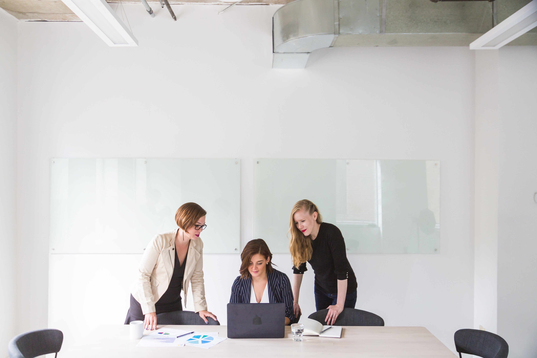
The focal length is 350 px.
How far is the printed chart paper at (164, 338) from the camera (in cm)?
221.9
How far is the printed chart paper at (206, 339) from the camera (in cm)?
220.5
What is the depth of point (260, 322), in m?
2.201
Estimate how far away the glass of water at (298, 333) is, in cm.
219.1
